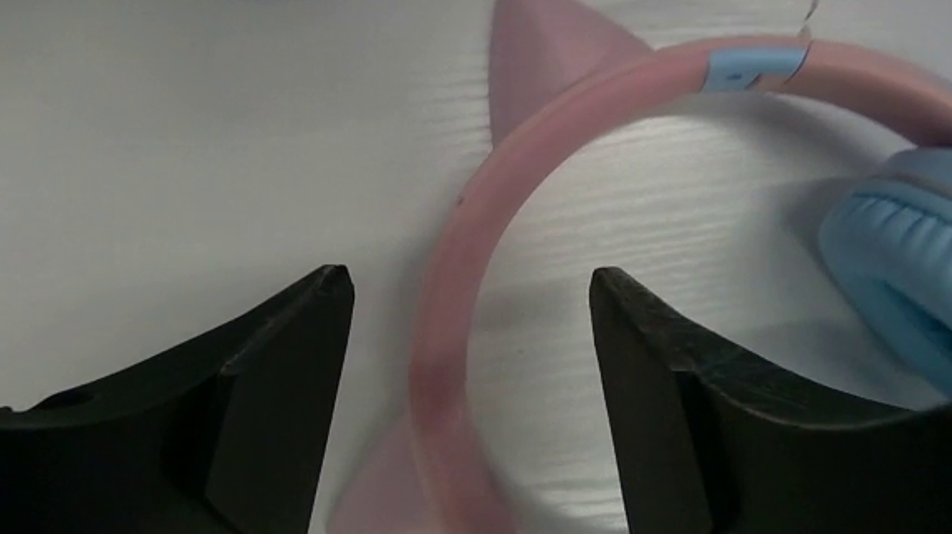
(1) To move the ear cup farther from the frame's centre, would a right or left pan of the camera help?
Solution: Left
(2) Rotate this picture by 180°. Which side is the ear cup on relative to the pink headband, right or left?
Solution: Left
